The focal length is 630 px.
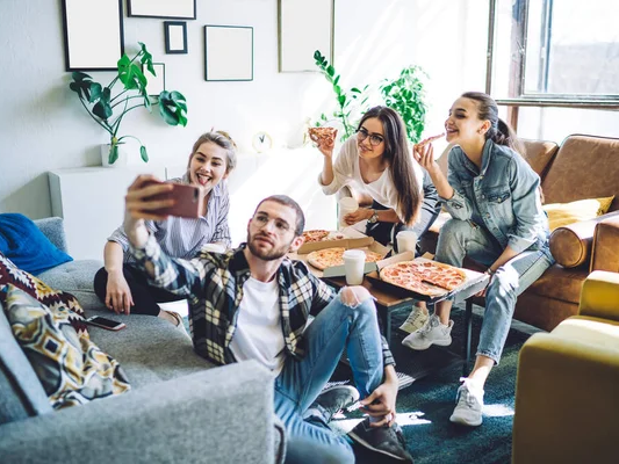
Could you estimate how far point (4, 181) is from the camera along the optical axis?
349cm

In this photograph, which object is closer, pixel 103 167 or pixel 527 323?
pixel 527 323

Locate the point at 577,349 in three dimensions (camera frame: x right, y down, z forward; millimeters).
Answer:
(695, 305, 1645)

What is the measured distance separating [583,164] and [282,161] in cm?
188

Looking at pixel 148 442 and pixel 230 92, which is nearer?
pixel 148 442

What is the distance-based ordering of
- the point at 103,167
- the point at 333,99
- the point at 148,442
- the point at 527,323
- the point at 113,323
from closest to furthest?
1. the point at 148,442
2. the point at 113,323
3. the point at 527,323
4. the point at 103,167
5. the point at 333,99

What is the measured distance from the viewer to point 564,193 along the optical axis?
132 inches

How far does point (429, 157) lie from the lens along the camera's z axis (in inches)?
104

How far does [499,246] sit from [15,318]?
2.06 metres

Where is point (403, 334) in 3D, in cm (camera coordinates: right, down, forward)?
(45, 49, 303)

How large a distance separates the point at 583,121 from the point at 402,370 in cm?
260

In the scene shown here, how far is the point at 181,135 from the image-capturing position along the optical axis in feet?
13.2

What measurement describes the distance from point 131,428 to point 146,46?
9.86ft

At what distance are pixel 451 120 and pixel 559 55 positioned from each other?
2111mm

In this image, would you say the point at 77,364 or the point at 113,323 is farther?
the point at 113,323

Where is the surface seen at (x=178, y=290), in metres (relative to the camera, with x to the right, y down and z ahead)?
(-0.34, 0.15, 1.66)

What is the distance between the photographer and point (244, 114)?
4.28 m

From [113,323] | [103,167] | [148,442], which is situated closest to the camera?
[148,442]

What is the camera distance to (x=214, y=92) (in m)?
4.11

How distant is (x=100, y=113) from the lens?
354cm

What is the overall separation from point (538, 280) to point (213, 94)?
2377mm

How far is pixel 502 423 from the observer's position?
2.29m

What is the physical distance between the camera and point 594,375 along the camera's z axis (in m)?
1.61
